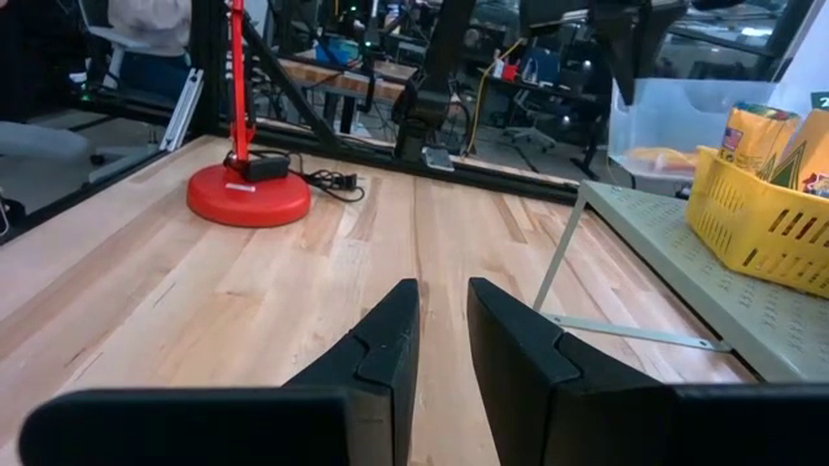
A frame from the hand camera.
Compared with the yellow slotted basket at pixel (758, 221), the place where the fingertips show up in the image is lower.
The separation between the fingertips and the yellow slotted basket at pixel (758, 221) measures 23.4cm.
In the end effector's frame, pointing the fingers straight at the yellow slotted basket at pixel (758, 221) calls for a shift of 19.0cm to the right and 2.5cm down.
